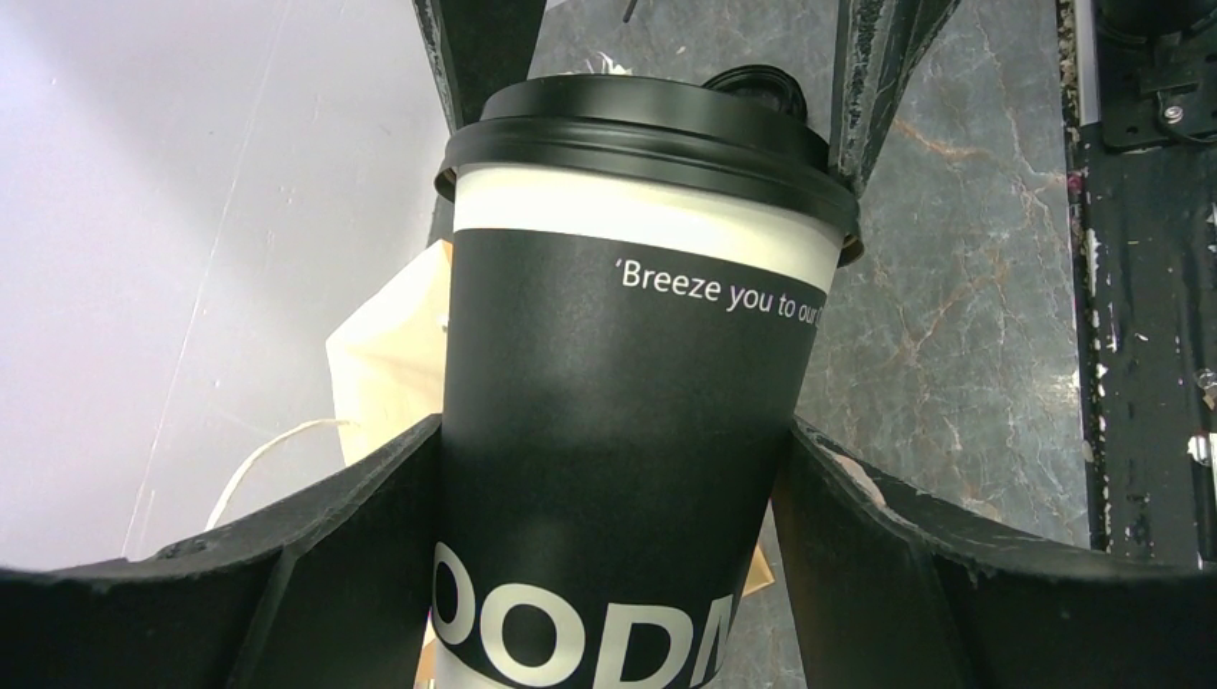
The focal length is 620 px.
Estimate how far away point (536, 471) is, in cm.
10.4
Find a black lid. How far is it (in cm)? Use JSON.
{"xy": [669, 132], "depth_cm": 9.6}
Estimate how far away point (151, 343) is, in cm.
60.7
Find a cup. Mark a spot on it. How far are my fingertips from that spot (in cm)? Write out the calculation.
Where the fingertips would meet: pixel (610, 424), depth ≈ 14.9 cm
Cup: pixel (656, 236), depth ≈ 9.7 cm
Forward = object depth - fingertip depth = 9.7 - 14.9 = -5.2 cm
Right of the fingertips ≈ 0.8 cm
Down from the fingertips ≈ -3.6 cm
Straight-line distance = √(forward² + right² + down²) = √((-5.2)² + 0.8² + (-3.6)²) = 6.4 cm
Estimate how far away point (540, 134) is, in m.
0.098
